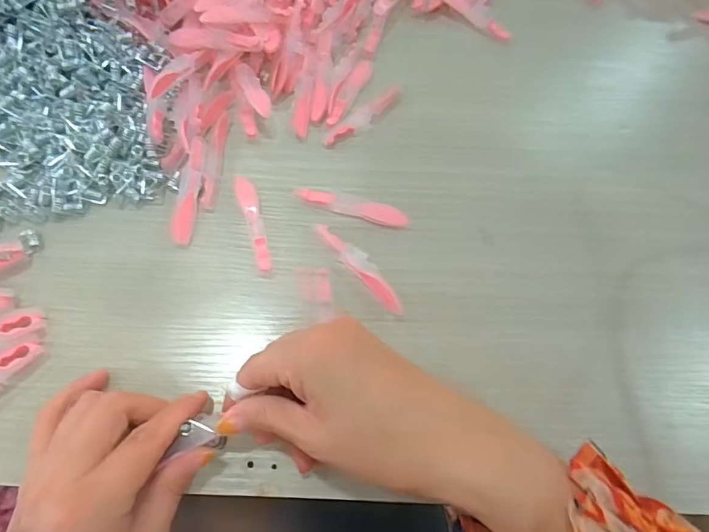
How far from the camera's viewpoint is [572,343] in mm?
306

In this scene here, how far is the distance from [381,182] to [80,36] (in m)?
0.255

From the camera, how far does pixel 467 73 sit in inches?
15.17

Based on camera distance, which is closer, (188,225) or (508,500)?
(508,500)

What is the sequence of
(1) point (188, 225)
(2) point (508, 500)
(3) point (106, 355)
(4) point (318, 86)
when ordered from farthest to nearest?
(4) point (318, 86)
(1) point (188, 225)
(3) point (106, 355)
(2) point (508, 500)

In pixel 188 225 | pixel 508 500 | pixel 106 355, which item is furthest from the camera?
pixel 188 225

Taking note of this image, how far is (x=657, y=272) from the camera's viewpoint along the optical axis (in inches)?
12.99

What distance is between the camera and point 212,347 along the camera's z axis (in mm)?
283

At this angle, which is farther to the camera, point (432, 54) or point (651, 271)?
point (432, 54)

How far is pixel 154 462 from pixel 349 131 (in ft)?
0.837

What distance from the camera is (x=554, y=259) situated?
331 mm

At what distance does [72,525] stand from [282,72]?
1.053ft

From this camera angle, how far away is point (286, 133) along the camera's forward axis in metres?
0.353

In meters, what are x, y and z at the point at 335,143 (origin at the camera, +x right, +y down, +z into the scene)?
(-0.016, -0.092, 0.353)

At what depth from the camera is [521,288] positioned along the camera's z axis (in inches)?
12.48

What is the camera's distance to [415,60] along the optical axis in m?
0.390

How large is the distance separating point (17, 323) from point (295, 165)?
0.209 m

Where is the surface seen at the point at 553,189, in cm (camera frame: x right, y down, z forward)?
(14.2, -5.5, 35.3)

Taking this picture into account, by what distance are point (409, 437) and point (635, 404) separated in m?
0.165

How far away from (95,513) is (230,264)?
0.158 metres

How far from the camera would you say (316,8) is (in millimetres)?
377

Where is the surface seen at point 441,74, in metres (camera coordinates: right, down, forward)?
(0.068, -0.153, 0.382)

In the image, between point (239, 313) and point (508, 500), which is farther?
point (239, 313)
